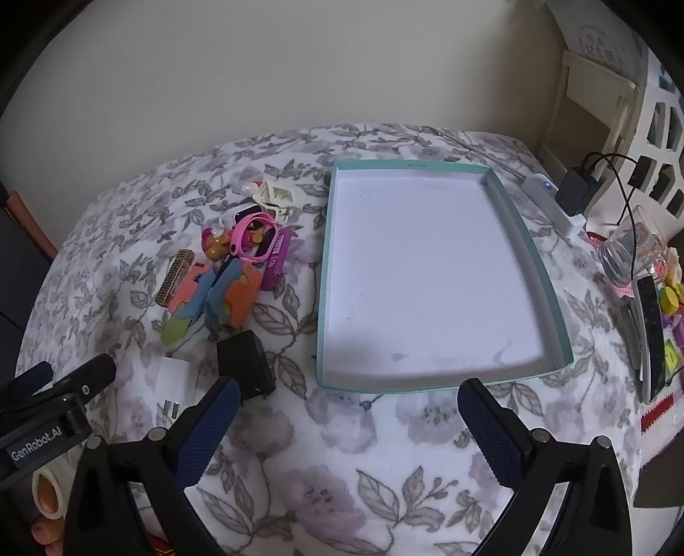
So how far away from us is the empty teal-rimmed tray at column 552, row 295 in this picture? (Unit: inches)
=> 8.1
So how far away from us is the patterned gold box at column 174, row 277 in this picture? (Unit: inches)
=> 10.7
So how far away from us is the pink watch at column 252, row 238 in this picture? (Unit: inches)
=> 10.8
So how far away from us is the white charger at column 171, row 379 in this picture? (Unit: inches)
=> 7.8
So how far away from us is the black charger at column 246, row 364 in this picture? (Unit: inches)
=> 7.9
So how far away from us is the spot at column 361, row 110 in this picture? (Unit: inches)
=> 17.3
